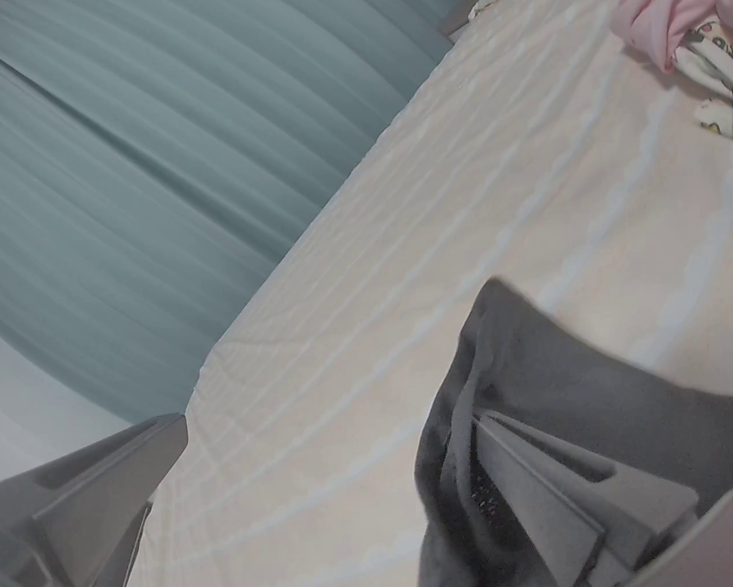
### Order pixel (447,146) and pixel (397,76) by distance to the camera: which is closest?
Options: pixel (397,76) | pixel (447,146)
pixel (447,146)

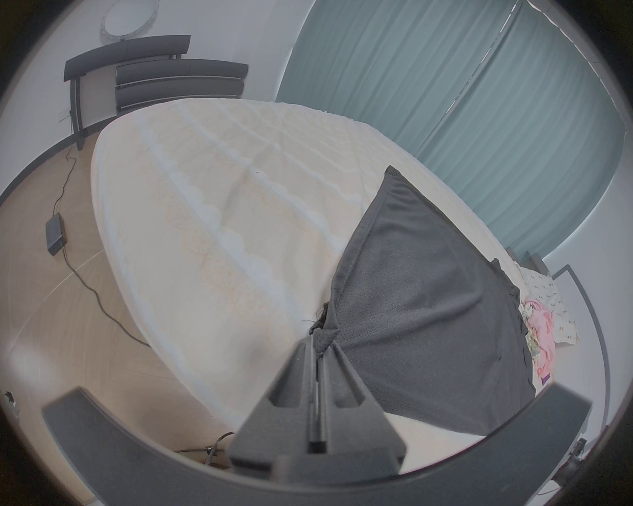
### Order pixel (425,307) and pixel (435,276) by distance to the camera: which is closest?
Options: pixel (425,307) | pixel (435,276)
pixel (425,307)

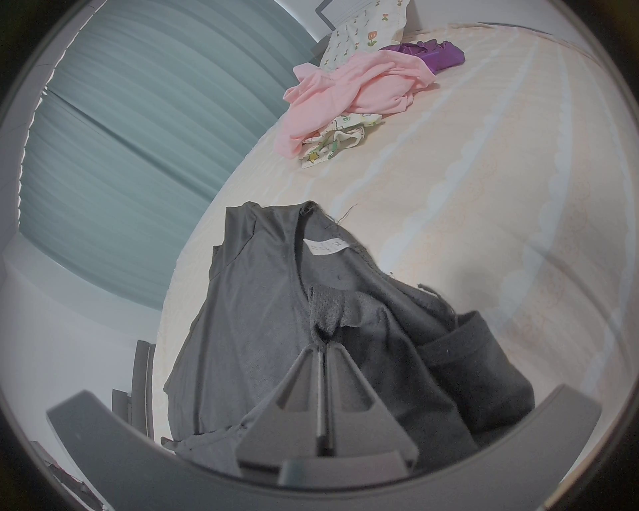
### Order pixel (231,307) and pixel (276,288) by distance to the camera: which is closest?
Options: pixel (231,307) | pixel (276,288)
pixel (276,288)

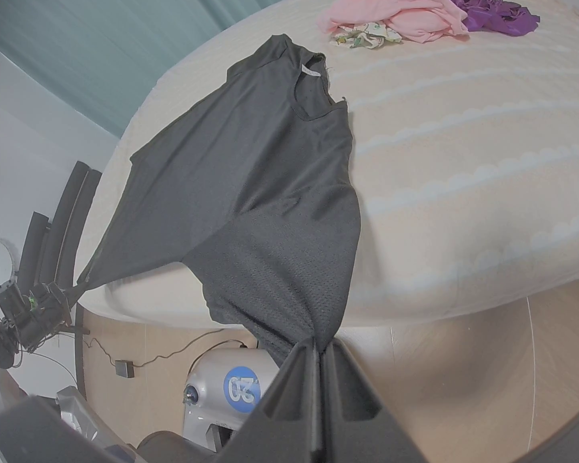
### Order pixel (338,163) and pixel (444,346) by distance to the camera: which is closest?
Options: pixel (444,346) | pixel (338,163)
pixel (338,163)

